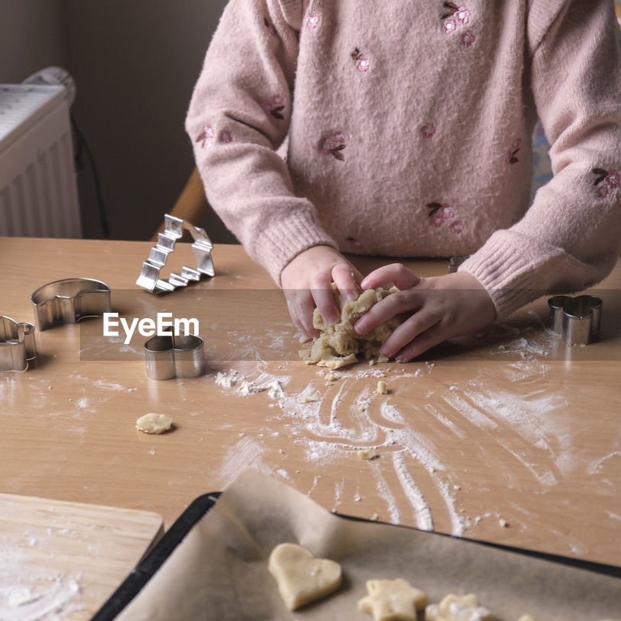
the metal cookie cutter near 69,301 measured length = 6.5 centimetres.
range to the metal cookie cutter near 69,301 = 108.7 centimetres.
